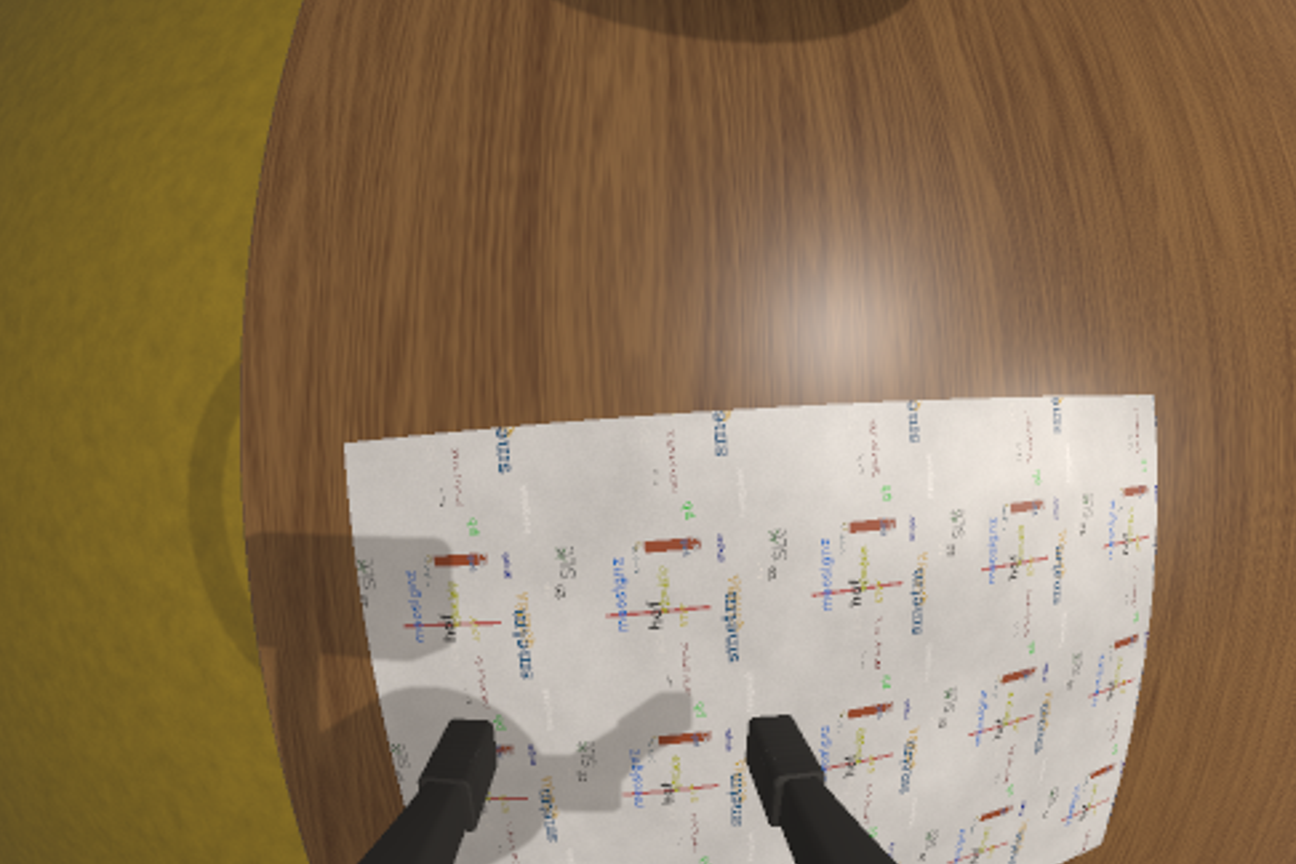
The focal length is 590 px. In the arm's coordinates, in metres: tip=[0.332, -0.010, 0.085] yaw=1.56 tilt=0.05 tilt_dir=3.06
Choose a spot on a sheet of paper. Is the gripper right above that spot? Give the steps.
Sheet of paper: pixel (764, 593)
Spot straight below the gripper: (619, 678)
Gap right in the image ≈ 0.043 m
Gap up in the image ≈ 0.025 m
Image right, in the arm's axes = (cos(yaw), sin(yaw)) = (cos(1.56), sin(1.56)) = (0.011, 1.000)
Image up, in the arm's axes = (-sin(yaw), cos(yaw)) = (-1.000, 0.011)
Move = gap right × image right + gap up × image up = 0.043 × (0.011, 1.000) + 0.025 × (-1.000, 0.011) = (-0.025, 0.043) m
New position = tip + move = (0.332, -0.010) + (-0.025, 0.043) = (0.307, 0.033) m
Distance to move = √((-0.025)² + 0.043²) = 0.050 m
Lined up (within 0.02 m)? 0.050 ≥ 0.02, so no
